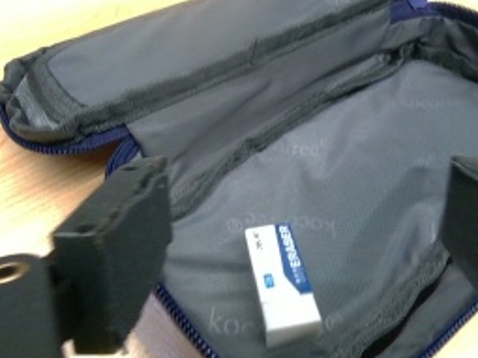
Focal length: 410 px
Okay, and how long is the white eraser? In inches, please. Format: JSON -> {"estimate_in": 1.6}
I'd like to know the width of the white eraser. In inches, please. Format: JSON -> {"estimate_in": 0.7}
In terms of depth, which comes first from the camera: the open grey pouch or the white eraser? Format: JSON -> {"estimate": "white eraser"}
